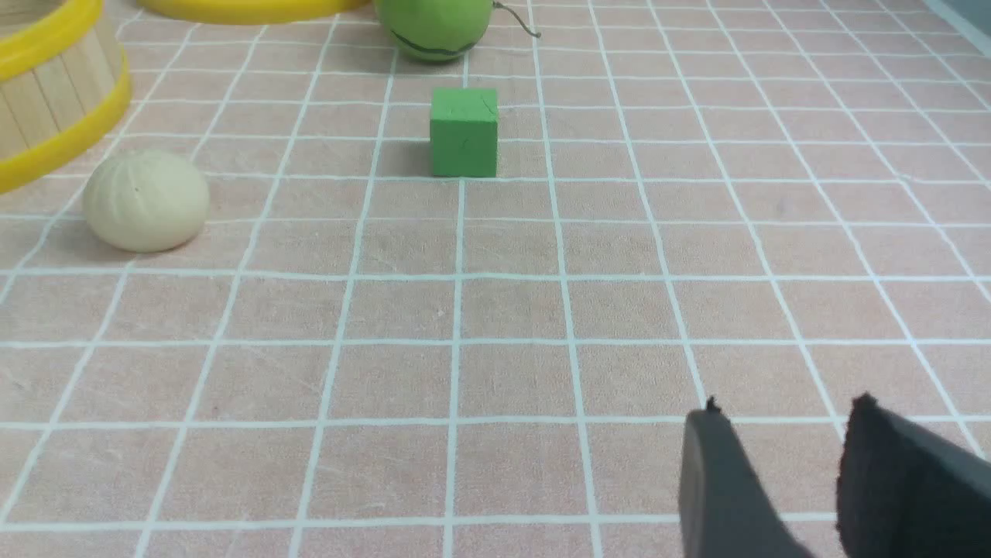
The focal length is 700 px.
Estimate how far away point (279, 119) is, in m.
0.410
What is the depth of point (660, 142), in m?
0.402
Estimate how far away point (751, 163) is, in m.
0.388
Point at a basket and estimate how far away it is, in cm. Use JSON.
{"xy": [46, 101], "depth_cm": 35.1}
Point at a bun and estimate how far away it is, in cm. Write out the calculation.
Location: (145, 201)
Endpoints: (145, 149), (145, 253)
Apparent size = 253 - 149 = 104 px
Physical size ≈ 4.6 cm
Depth = focal length · physical size / apparent size = 700 · 4.6 / 104 = 31.0 cm
